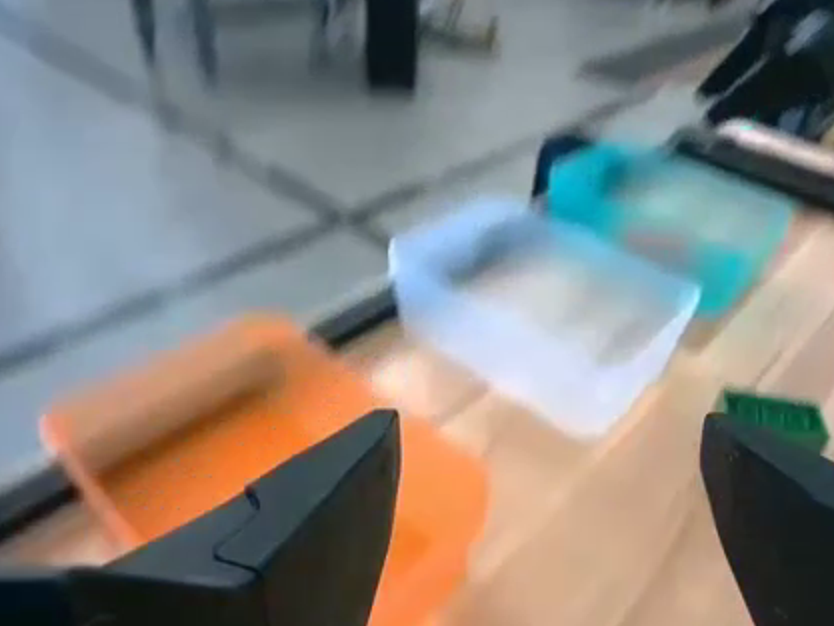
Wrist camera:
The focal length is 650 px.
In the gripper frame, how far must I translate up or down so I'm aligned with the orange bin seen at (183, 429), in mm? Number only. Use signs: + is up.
-120
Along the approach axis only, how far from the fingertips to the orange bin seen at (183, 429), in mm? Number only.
227
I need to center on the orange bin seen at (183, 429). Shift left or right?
left
